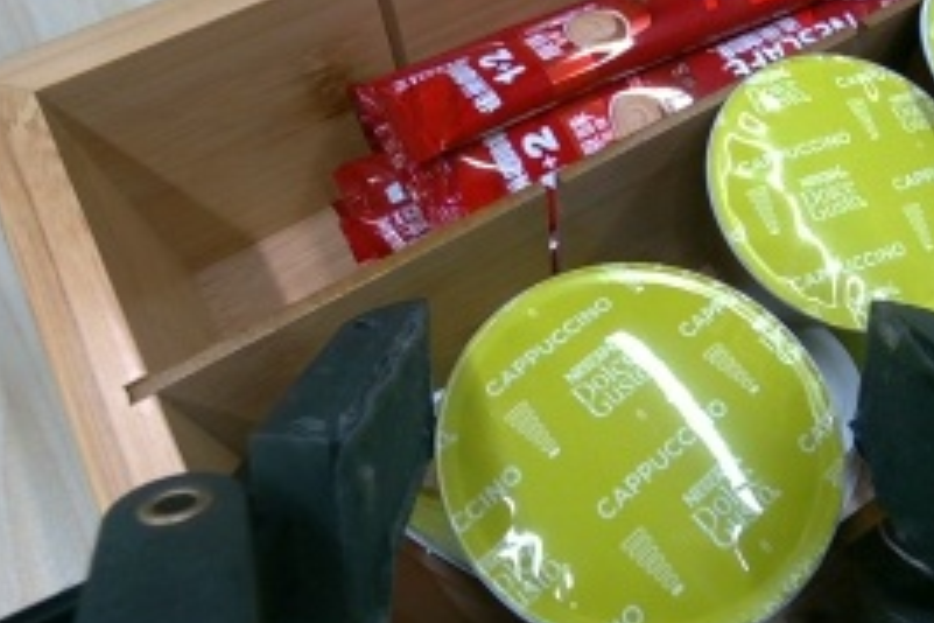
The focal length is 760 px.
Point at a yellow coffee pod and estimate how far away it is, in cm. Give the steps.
Pixel: (638, 442)
Opposite edges: (439, 460), (841, 460)
Span in the image = 841 - 439 = 402 px
Physical span ≈ 4.5 cm
Depth = focal length * physical span / span in the image = 760 * 4.5 / 402 = 8.5 cm
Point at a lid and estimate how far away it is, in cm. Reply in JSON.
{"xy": [851, 204], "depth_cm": 12.9}
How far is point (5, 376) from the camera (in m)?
0.191
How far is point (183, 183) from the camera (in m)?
0.171
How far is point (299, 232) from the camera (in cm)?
20.0
